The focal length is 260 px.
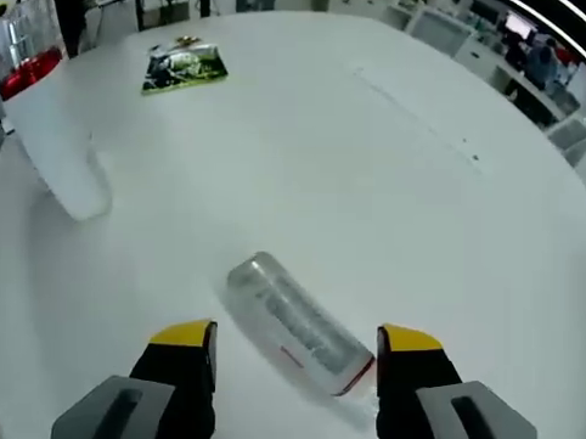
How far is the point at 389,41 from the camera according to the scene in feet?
1.773

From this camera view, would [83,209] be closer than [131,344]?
No

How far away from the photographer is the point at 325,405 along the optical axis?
0.116m

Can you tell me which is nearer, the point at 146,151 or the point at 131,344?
the point at 131,344

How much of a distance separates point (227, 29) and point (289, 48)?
0.182 m

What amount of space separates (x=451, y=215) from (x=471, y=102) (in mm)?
369

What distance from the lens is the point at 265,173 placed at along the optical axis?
20.4 centimetres

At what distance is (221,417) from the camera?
10.5 cm

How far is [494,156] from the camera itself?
0.289 m

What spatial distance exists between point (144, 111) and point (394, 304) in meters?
0.307

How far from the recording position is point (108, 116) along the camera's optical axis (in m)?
0.228

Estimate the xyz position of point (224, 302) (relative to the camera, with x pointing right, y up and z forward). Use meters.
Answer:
(-0.040, -0.049, 0.143)

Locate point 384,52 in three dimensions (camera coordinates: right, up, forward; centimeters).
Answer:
(20.7, 36.8, 45.8)

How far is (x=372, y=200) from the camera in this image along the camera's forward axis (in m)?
0.203

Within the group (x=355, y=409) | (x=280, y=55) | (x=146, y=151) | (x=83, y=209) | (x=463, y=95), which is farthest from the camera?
(x=463, y=95)

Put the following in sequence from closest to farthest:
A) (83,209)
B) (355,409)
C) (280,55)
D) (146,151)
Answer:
(355,409) < (83,209) < (146,151) < (280,55)

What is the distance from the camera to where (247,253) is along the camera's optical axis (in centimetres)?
16.3

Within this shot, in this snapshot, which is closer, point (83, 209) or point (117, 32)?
point (83, 209)

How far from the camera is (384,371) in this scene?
75mm

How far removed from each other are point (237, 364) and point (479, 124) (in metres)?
0.481

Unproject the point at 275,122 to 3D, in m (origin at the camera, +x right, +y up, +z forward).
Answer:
(-0.017, 0.097, 0.244)

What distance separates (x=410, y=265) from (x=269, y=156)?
14.5cm

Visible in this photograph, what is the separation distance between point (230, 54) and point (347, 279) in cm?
38.1
